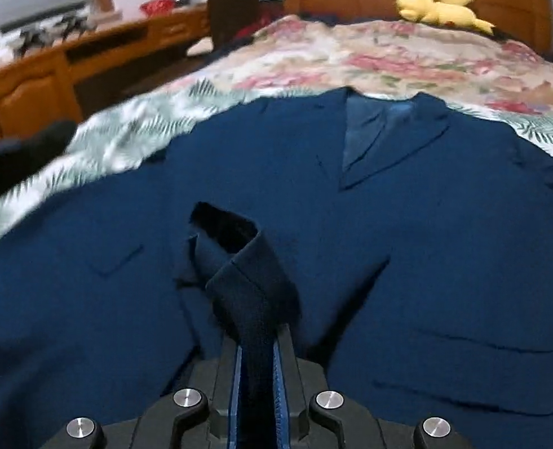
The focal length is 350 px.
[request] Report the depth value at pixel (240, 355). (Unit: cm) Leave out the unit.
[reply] 9.8
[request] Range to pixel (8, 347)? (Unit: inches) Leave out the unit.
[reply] 6.9
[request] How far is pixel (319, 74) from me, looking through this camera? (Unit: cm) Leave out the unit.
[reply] 77.6
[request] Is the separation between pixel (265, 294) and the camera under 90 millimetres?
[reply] No
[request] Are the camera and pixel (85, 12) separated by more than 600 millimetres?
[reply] Yes
